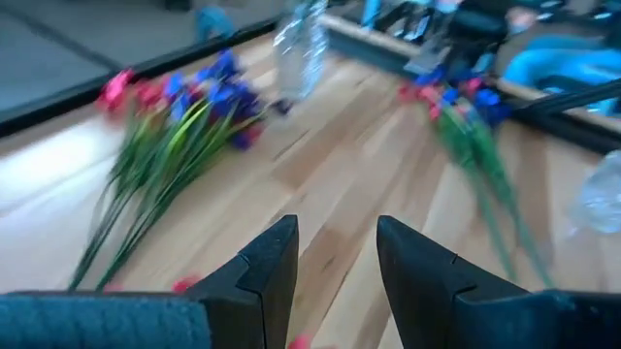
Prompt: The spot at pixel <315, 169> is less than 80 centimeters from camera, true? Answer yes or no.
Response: yes

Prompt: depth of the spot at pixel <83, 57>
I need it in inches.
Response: 80.9 inches

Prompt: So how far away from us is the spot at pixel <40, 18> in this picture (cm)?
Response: 232.0 centimeters

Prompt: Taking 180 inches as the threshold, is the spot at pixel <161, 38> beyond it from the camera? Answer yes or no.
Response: no

